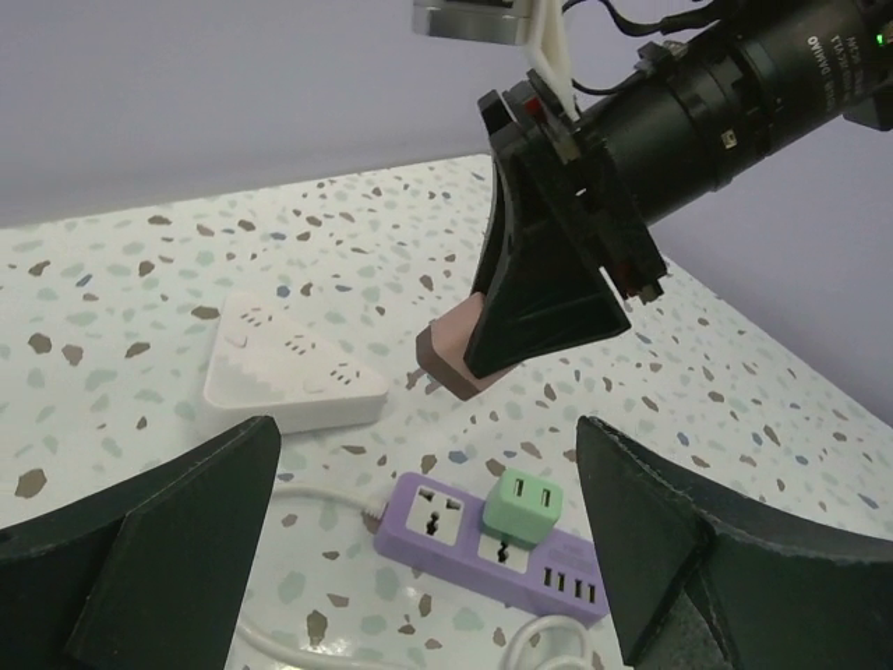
If the purple power strip at (560, 582) and the white triangular power strip at (271, 369) traded places in a tray, with the purple power strip at (560, 582) moving to where the white triangular power strip at (271, 369) is, which way in the image would the purple power strip at (560, 582) move, left or right?
Answer:
Left.
In which direction, leftward or rightward from the camera, would a sideways sweep of the purple power strip at (560, 582) bring it into contact with the white triangular power strip at (271, 369)?
Answer:
Leftward.
In standard image coordinates, where y grows downward, which of the white triangular power strip at (271, 369) or the green plug has the larger y value?
Answer:
The green plug.
